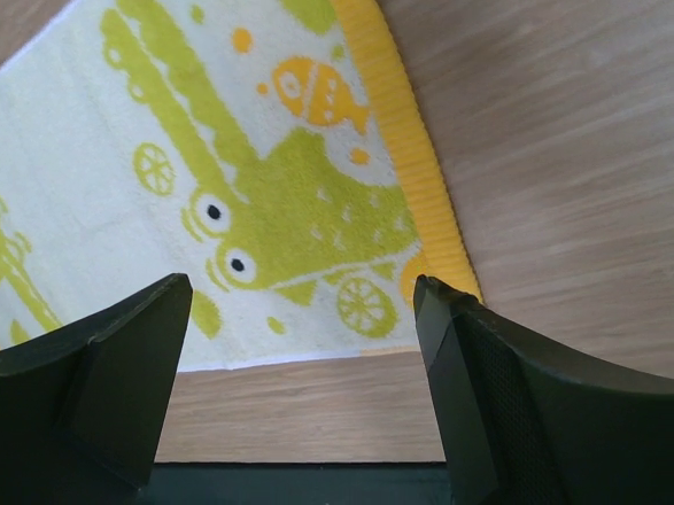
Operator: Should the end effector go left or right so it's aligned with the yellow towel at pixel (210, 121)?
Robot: left
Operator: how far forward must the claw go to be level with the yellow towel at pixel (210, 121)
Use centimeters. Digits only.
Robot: 11.4
